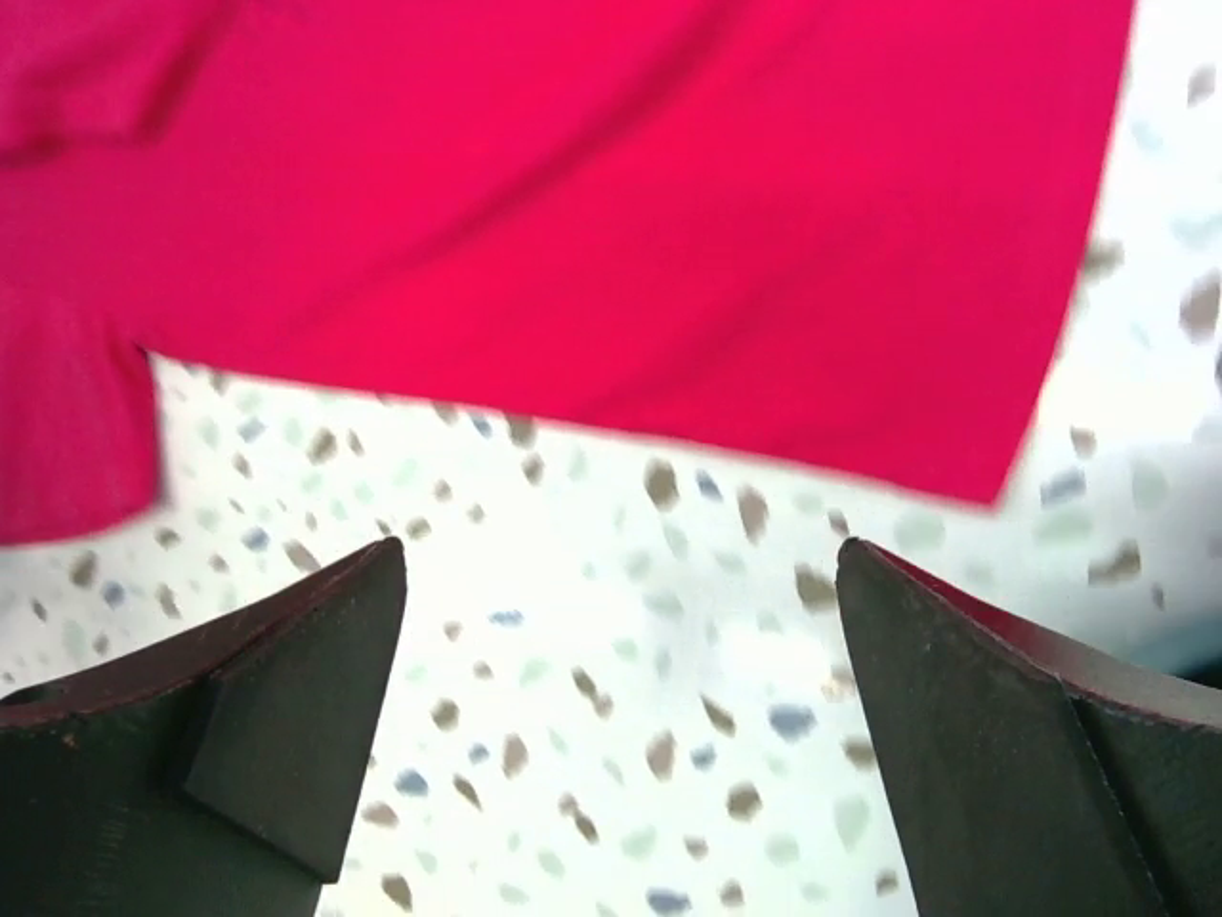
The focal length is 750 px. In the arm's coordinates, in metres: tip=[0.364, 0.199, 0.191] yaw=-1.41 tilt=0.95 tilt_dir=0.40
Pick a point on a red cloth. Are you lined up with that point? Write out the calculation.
Red cloth: pixel (774, 228)
Spot straight below the gripper: (753, 526)
Error right in the picture ~ 0.012 m
Error up in the picture ~ 0.122 m
Picture right, in the arm's axes = (cos(yaw), sin(yaw)) = (cos(-1.41), sin(-1.41)) = (0.160, -0.987)
Picture up, in the arm's axes = (-sin(yaw), cos(yaw)) = (0.987, 0.160)
Move = error right * picture right + error up * picture up = 0.012 * (0.160, -0.987) + 0.122 * (0.987, 0.160) = (0.122, 0.008) m
Goal = tip + move = (0.364, 0.199) + (0.122, 0.008) = (0.486, 0.207) m
Distance to move = sqrt(0.122**2 + 0.008**2) = 0.122 m
Lined up (within 0.02 m)? 0.122 >= 0.02, so no
